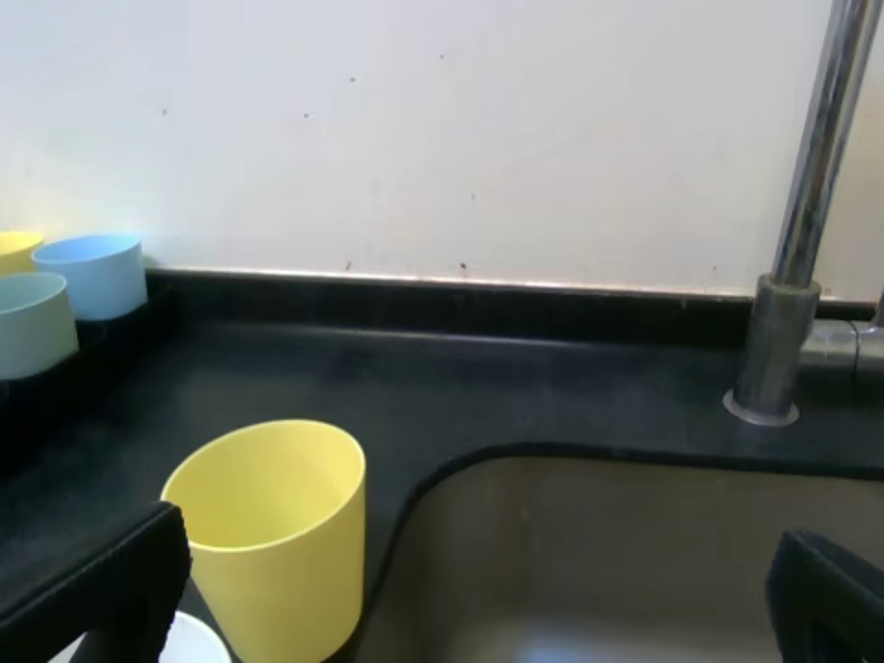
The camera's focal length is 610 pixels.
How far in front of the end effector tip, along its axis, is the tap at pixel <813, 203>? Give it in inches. 11.3 in
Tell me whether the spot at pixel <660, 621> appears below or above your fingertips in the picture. below
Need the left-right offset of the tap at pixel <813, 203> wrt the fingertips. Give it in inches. 7.6 in to the right
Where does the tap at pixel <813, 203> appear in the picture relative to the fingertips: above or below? above
